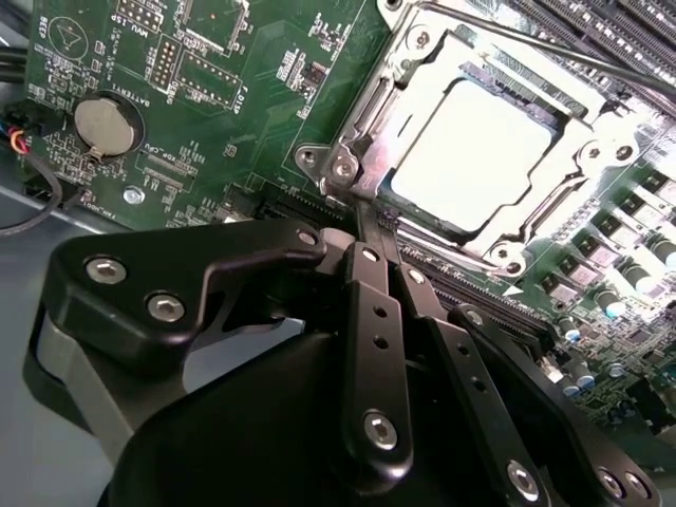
Work out how far the spot at column 155, row 255 is from the camera's viewpoint. Around 7.9 cm
Given the spot at column 566, row 124 and the spot at column 576, row 280, return the one closer to the camera. The spot at column 566, row 124
Estimate depth: the spot at column 551, row 481. Around 8.2 cm
Could you estimate how far the spot at column 494, row 110 is from the camera? Around 12.9 cm
